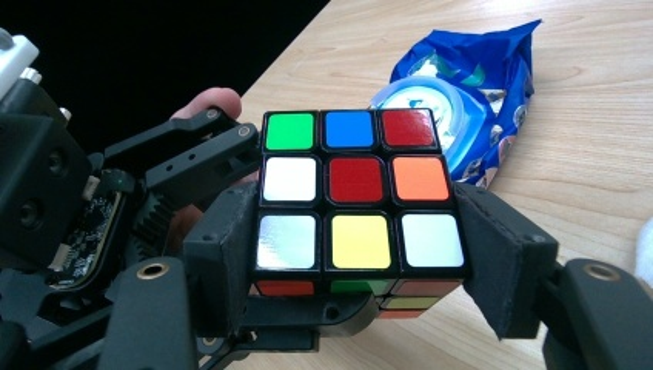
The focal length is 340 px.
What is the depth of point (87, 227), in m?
0.119
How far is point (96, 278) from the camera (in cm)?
11.2
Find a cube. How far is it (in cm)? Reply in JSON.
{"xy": [354, 191], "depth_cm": 9.1}
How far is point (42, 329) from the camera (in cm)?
10.9
